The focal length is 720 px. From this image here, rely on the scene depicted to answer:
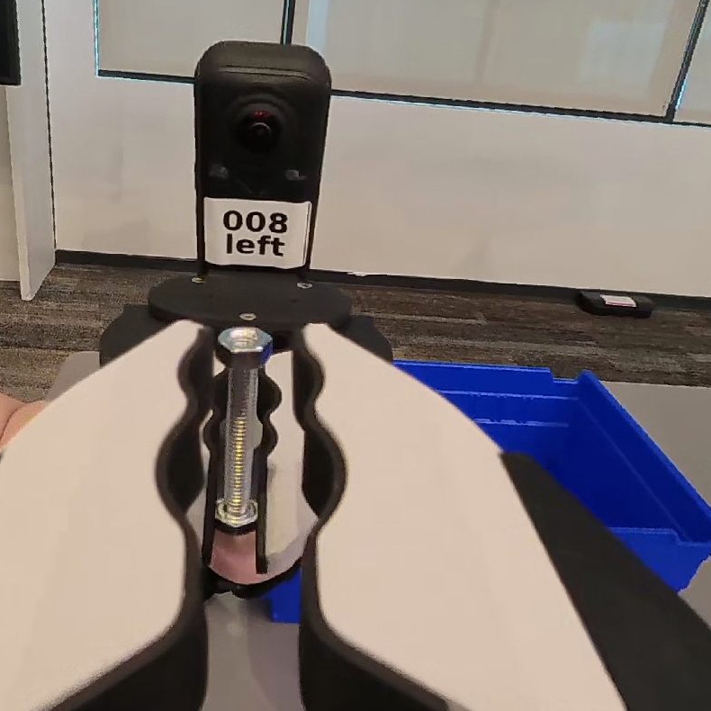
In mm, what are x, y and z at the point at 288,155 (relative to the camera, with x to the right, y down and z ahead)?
(-26, -69, 250)

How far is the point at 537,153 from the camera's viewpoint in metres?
3.039

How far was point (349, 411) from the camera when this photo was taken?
105mm

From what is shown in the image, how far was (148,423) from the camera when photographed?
9.8cm

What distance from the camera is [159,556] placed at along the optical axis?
0.078 m

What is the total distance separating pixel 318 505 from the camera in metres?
0.103

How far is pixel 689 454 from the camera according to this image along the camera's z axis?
76.4 centimetres

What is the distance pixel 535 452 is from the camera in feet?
2.221

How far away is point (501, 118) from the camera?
2.955 m

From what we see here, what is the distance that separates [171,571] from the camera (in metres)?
0.076
